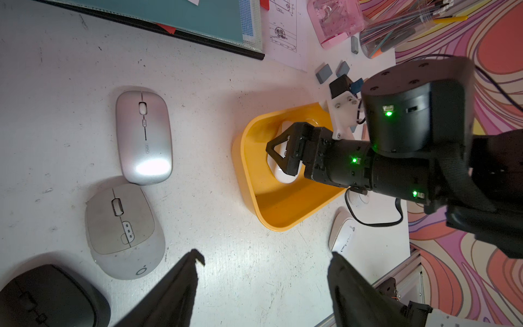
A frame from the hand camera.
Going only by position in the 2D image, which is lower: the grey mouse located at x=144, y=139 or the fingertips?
the fingertips
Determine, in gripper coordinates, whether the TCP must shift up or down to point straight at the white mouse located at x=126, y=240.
down
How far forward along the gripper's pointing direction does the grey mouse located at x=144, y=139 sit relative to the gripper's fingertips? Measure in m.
0.147 m
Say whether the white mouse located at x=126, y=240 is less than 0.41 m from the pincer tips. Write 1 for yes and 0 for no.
1
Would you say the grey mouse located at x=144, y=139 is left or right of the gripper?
left
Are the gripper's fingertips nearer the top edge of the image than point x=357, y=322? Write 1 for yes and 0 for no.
1
